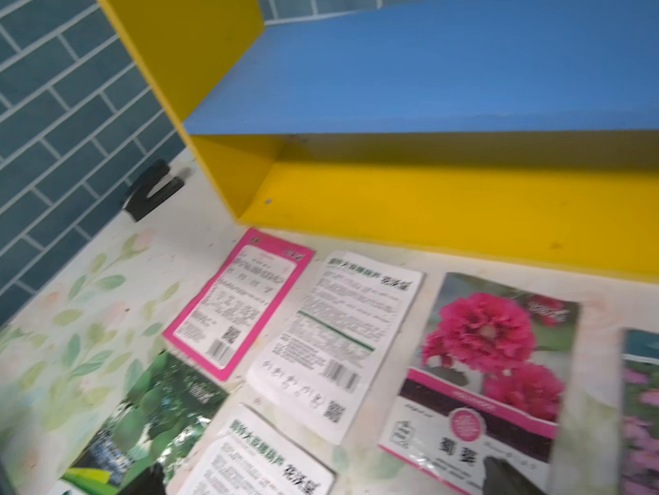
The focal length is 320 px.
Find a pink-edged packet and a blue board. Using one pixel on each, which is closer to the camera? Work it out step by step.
Pink-edged packet: at (214, 331), depth: about 37.4 cm
Blue board: at (465, 62), depth: about 26.0 cm
Depths: 26.0 < 37.4
Answer: blue board
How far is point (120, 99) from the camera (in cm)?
58.6
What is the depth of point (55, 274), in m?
0.588
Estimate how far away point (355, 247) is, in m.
0.382
